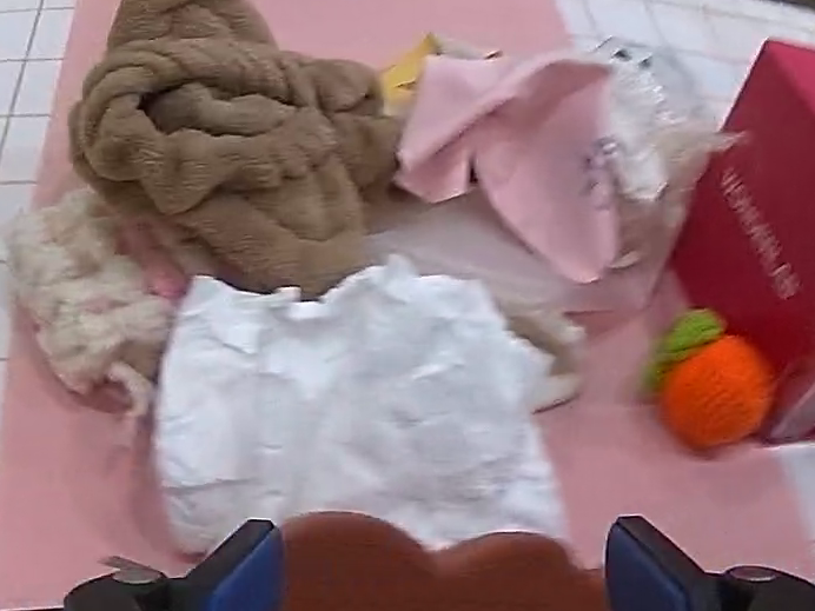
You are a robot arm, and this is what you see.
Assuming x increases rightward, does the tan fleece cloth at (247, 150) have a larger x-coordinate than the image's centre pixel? no
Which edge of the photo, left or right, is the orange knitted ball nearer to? right
